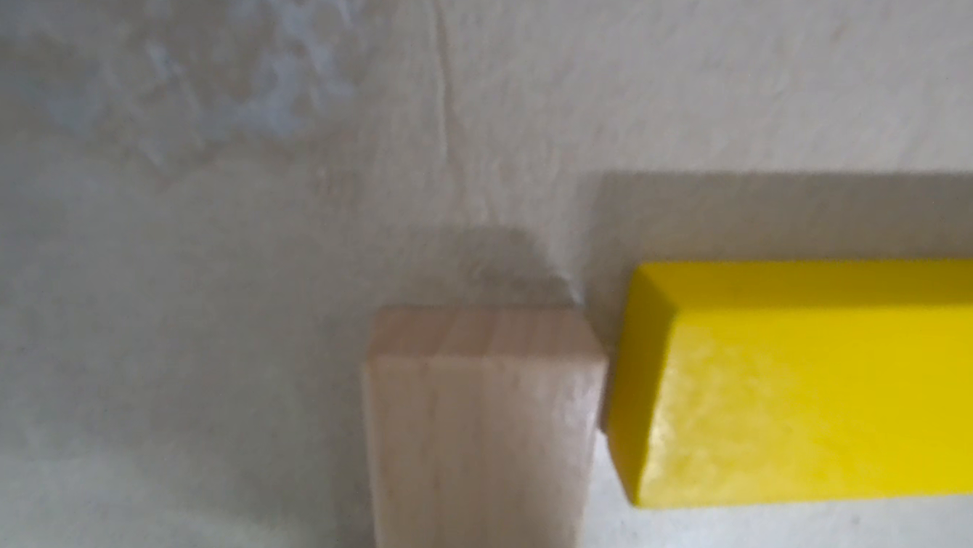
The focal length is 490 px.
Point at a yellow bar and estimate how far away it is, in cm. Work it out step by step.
Location: (937, 376)
Opposite edges: (903, 261), (905, 494)
Size in pixels = √((905 − 903)² + (494 − 261)²) = 233 px
Real size ≈ 2.9 cm
Distance = focal length × real size / size in pixels = 490 × 2.9 / 233 = 6.1 cm
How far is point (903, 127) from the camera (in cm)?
5.7
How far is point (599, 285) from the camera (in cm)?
6.4
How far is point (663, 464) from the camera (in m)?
0.062
